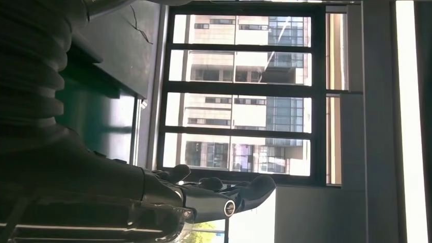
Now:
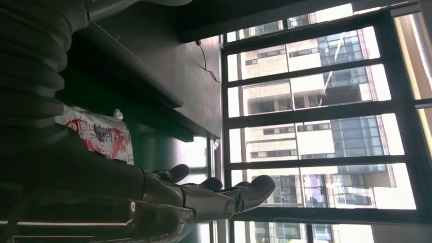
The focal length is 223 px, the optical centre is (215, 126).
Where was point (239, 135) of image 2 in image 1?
[179, 100]
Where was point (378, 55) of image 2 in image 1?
[309, 45]
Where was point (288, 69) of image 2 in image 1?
[235, 41]
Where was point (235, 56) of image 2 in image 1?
[184, 17]
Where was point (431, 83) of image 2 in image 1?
[342, 77]
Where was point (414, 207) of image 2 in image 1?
[308, 174]
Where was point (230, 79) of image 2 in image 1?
[175, 41]
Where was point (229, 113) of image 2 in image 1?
[170, 76]
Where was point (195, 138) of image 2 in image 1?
[121, 95]
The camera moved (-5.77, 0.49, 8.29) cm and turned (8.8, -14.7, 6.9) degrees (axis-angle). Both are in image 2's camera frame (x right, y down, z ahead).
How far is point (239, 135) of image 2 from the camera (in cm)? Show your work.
Match in image 1: (179, 100)
Lens distortion: small
With the camera's turn undone = (179, 100) rotated by (-8.8, 14.7, -6.9) degrees = (236, 136)
Parallax in x = 236 − 239 = -3 px, too small to triangulate
Estimated depth ≈ 315.3 cm
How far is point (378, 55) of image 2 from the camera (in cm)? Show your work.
Match in image 1: (309, 45)
Lens distortion: small
With the camera's turn undone = (309, 45) rotated by (-8.8, 14.7, -6.9) degrees = (369, 58)
Parallax in x = 369 − 378 = -9 px, too small to triangulate
Estimated depth ≈ 263.7 cm
